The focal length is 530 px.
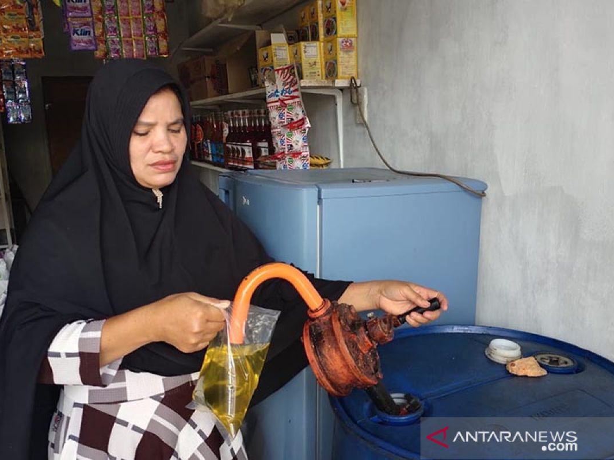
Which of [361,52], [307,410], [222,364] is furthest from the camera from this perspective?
[361,52]

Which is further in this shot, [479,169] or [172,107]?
[479,169]

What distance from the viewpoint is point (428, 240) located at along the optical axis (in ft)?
5.03

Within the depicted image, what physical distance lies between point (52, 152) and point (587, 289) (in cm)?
558

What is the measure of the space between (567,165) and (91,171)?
115 cm

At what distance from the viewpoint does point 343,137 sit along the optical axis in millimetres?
2394

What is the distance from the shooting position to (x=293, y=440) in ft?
5.02

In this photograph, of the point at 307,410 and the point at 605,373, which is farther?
the point at 307,410

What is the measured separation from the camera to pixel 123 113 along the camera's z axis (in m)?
1.15

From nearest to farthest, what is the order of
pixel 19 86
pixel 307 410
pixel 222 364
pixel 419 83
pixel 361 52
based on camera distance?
pixel 222 364 → pixel 307 410 → pixel 419 83 → pixel 361 52 → pixel 19 86

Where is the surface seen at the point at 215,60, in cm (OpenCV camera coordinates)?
(-60, -112, 348)

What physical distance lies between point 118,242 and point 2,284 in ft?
7.22

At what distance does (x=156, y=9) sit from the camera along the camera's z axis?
11.3 feet

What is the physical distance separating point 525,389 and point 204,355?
68cm

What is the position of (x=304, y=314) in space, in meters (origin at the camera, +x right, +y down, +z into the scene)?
(-0.01, 0.22, 1.36)

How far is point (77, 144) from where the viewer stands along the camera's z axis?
4.30 feet

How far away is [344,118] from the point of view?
2.38 m

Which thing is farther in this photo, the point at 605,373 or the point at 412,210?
the point at 412,210

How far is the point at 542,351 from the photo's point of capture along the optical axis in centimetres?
119

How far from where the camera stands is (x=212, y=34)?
11.7 feet

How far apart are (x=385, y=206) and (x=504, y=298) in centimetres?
48

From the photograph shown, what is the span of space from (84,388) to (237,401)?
387 mm

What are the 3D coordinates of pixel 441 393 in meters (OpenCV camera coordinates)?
(0.26, 0.32, 1.03)
